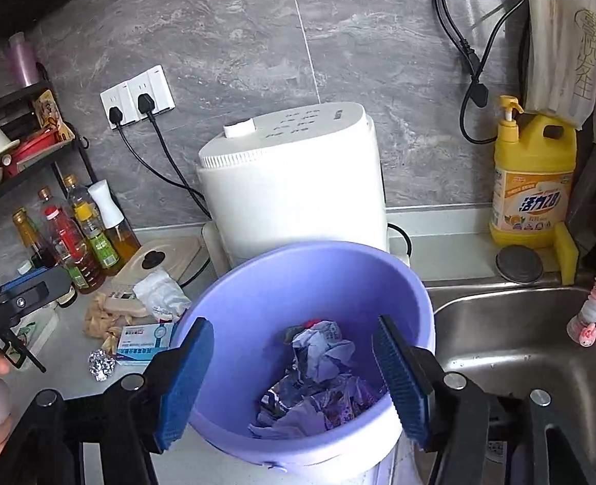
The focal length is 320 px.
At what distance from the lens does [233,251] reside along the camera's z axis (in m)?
0.358

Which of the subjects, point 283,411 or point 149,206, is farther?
point 149,206

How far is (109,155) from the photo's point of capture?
602 mm

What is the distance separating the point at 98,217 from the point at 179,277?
0.256 m

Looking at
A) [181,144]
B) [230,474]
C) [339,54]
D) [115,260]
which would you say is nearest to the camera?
[230,474]

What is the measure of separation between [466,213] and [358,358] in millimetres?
348

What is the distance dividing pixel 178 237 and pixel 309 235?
0.453m

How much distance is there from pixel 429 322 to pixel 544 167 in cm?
35.5

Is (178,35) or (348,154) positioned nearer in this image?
(348,154)

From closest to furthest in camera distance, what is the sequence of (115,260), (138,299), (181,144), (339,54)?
1. (339,54)
2. (138,299)
3. (181,144)
4. (115,260)

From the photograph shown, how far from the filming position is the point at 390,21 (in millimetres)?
358

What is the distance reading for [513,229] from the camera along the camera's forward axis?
0.413 m

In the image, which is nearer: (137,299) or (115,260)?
(137,299)

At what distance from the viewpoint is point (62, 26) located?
0.423 m

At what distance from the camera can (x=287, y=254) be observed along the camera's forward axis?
11.51 inches

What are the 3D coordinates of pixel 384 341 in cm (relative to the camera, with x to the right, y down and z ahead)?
(2.9, 3.4, 10.1)

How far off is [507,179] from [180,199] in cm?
60.5

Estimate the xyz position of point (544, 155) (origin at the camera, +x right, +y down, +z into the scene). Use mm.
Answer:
(352, -122, 336)

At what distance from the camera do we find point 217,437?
0.152 m

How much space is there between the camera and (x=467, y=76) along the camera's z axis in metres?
0.375

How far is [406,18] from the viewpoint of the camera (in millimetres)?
349

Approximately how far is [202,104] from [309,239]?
347 mm

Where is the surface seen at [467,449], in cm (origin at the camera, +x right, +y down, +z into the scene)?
(3.6, 4.4, 4.9)
